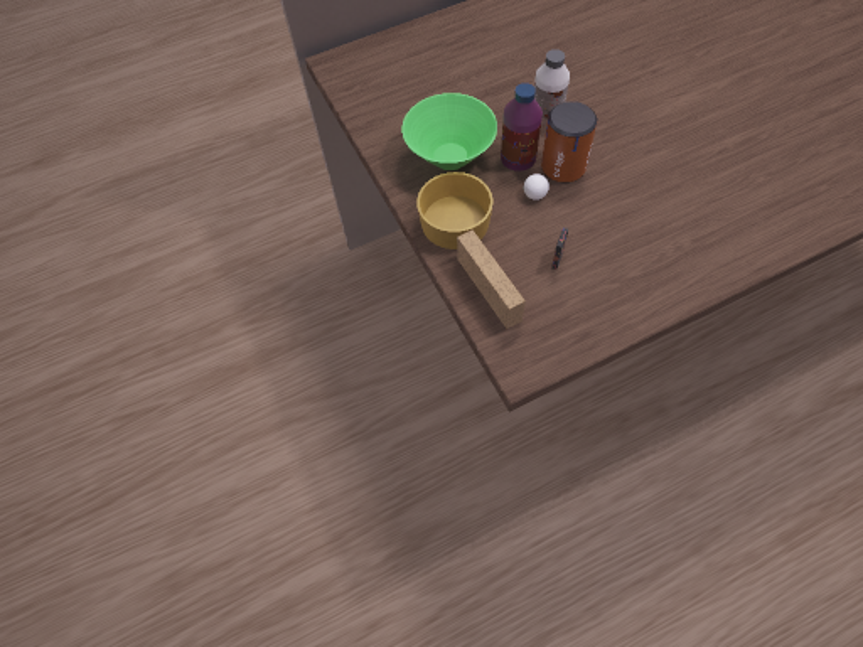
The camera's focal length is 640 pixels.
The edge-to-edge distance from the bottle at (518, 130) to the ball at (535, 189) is 0.036 metres.
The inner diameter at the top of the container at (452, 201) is 0.108 metres.
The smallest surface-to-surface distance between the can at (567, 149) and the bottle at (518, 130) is 0.010 metres.
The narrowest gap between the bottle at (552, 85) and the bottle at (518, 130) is 0.057 metres.
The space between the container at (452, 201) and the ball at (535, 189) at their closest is 0.063 metres.
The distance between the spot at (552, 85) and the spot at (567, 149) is 0.135 metres.
